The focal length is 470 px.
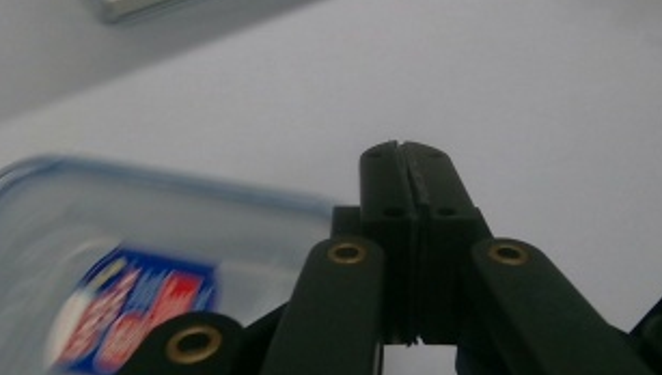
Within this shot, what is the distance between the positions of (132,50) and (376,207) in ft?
0.743

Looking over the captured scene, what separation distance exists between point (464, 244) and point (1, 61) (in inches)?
10.73

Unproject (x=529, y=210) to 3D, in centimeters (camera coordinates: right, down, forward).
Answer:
(9.2, 1.1, 21.1)

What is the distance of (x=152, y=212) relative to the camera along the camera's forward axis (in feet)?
0.675

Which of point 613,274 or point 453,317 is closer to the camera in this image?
point 453,317

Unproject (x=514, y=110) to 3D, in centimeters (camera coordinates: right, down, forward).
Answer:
(10.0, -4.2, 24.9)

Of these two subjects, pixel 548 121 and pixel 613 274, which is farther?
pixel 548 121

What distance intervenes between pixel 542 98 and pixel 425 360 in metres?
0.166

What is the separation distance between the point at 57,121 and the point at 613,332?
0.249 metres

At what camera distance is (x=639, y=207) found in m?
0.213

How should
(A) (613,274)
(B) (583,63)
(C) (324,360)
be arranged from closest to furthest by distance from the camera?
(C) (324,360) < (A) (613,274) < (B) (583,63)

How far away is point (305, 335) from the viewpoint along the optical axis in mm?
61

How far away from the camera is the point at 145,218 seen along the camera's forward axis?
204 millimetres

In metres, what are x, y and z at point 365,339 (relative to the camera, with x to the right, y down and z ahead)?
(0.005, 0.020, 0.060)

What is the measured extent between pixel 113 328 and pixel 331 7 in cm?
22.1

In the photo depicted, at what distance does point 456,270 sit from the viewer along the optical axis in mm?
85

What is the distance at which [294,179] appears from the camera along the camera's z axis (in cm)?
21.7

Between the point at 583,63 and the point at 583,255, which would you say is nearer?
the point at 583,255

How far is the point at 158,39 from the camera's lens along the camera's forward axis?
0.274 metres

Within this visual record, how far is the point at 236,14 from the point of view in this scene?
29.0cm

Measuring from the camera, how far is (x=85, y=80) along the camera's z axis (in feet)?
0.827

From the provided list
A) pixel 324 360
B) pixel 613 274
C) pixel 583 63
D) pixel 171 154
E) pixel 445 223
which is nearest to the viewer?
pixel 324 360

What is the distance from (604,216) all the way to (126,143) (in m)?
0.228
